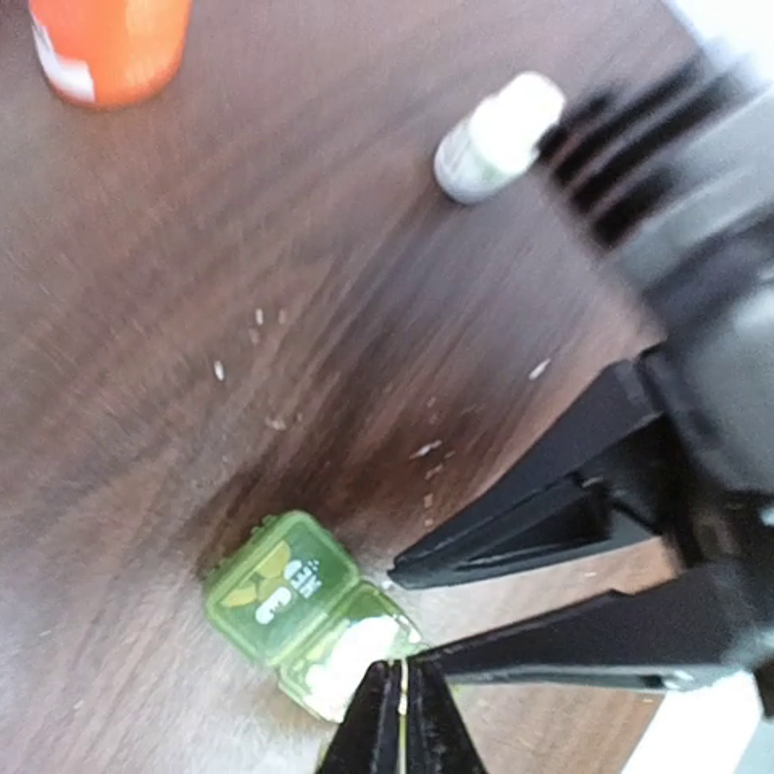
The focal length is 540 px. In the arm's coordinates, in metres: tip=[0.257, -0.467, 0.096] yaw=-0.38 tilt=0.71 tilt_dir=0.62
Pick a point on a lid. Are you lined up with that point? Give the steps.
Lid: pixel (278, 587)
Where the gripper would land if lowered vertically: (319, 620)
Error right in the image ≈ -0.013 m
Error up in the image ≈ 0.010 m
Image right, in the arm's axes = (cos(yaw), sin(yaw)) = (cos(-0.38), sin(-0.38)) = (0.929, -0.371)
Image up, in the arm's axes = (-sin(yaw), cos(yaw)) = (0.371, 0.929)
Move = error right * image right + error up * image up = -0.013 * (0.929, -0.371) + 0.010 * (0.371, 0.929) = (-0.008, 0.014) m
Target = tip + move = (0.257, -0.467) + (-0.008, 0.014) = (0.249, -0.453) m
Distance to move = sqrt((-0.008)^2 + 0.014^2) = 0.016 m
Lined up (within 0.02 m)? 0.016 < 0.02, so yes
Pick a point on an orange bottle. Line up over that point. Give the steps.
Orange bottle: pixel (110, 52)
Where the gripper would land if lowered vertically: (319, 620)
Error right in the image ≈ -0.078 m
Error up in the image ≈ 0.161 m
Image right, in the arm's axes = (cos(yaw), sin(yaw)) = (cos(-0.38), sin(-0.38)) = (0.929, -0.371)
Image up, in the arm's axes = (-sin(yaw), cos(yaw)) = (0.371, 0.929)
Move = error right * image right + error up * image up = -0.078 * (0.929, -0.371) + 0.161 * (0.371, 0.929) = (-0.013, 0.179) m
Target = tip + move = (0.257, -0.467) + (-0.013, 0.179) = (0.244, -0.288) m
Distance to move = sqrt((-0.013)^2 + 0.179^2) = 0.179 m
Lined up to begin with (within 0.02 m)? 0.179 >= 0.02, so no
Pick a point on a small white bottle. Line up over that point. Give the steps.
Small white bottle: pixel (489, 149)
Where the gripper would land if lowered vertically: (319, 620)
Error right in the image ≈ 0.052 m
Error up in the image ≈ 0.154 m
Image right, in the arm's axes = (cos(yaw), sin(yaw)) = (cos(-0.38), sin(-0.38)) = (0.929, -0.371)
Image up, in the arm's axes = (-sin(yaw), cos(yaw)) = (0.371, 0.929)
Move = error right * image right + error up * image up = 0.052 * (0.929, -0.371) + 0.154 * (0.371, 0.929) = (0.105, 0.124) m
Target = tip + move = (0.257, -0.467) + (0.105, 0.124) = (0.362, -0.343) m
Distance to move = sqrt(0.105^2 + 0.124^2) = 0.162 m
Lined up to begin with (within 0.02 m)? 0.162 >= 0.02, so no
